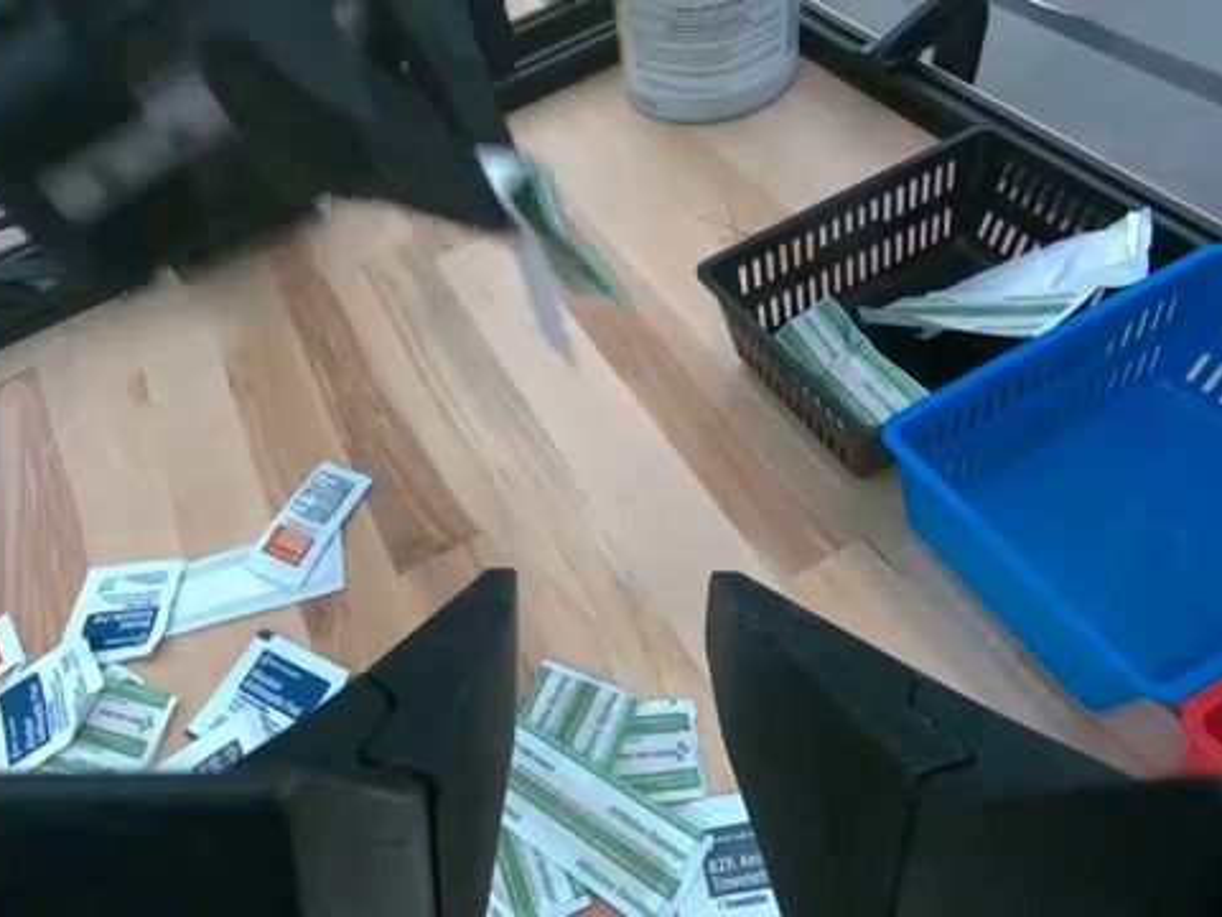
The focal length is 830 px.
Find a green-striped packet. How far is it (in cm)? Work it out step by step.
Position in the image: (655, 762)
Edges: (658, 701), (658, 801)
Size in pixels = 801 − 701 = 100 px
Actual size ≈ 3.3 cm
Depth = focal length × actual size / size in pixels = 830 × 3.3 / 100 = 27.4 cm
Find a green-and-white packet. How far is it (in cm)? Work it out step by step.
Position in the image: (617, 841)
Edges: (566, 869), (620, 783)
Size in pixels = √((620 − 566)² + (869 − 783)²) = 102 px
Actual size ≈ 3.3 cm
Depth = focal length × actual size / size in pixels = 830 × 3.3 / 102 = 26.9 cm
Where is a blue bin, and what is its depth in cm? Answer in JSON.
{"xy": [1126, 462], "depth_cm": 31.1}
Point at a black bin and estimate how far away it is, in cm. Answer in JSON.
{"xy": [978, 202], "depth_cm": 37.6}
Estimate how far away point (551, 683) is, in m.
0.308
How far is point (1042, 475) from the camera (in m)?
0.315
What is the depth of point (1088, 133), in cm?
170.6
